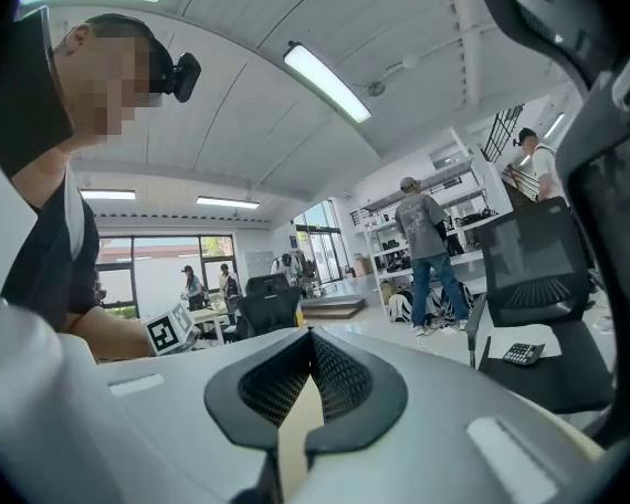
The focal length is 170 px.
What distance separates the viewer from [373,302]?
330.5 centimetres

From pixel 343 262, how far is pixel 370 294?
2.68 meters

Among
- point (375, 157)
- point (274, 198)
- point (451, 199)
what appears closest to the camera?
point (451, 199)

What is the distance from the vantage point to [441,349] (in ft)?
3.92

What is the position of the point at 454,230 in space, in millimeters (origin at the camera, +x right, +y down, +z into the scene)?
(1913, -281, 1893)

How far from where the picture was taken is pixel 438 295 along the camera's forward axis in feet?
6.08

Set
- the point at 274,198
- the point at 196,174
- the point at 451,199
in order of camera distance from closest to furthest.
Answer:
1. the point at 451,199
2. the point at 196,174
3. the point at 274,198

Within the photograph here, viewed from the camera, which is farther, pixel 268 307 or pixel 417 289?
pixel 417 289

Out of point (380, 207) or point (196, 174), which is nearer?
point (196, 174)

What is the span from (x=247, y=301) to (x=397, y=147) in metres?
3.44

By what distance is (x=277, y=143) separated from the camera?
216.2 cm

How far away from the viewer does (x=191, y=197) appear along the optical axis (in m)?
2.79

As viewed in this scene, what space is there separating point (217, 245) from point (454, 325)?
17.140 ft

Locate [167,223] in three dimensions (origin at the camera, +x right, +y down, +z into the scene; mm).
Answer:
(-3509, -651, 3136)

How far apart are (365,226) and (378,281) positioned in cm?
94.0

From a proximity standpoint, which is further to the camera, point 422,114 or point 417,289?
point 422,114

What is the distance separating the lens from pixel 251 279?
3.964 feet

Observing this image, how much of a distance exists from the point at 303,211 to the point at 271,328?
3411 mm

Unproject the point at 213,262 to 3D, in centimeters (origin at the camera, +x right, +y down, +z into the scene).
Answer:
(-276.0, 30.1, 412.0)

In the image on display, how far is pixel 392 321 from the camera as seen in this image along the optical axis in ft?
7.17

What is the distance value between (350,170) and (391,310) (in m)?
2.79

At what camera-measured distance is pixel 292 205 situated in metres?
4.41

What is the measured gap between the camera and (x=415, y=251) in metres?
1.57
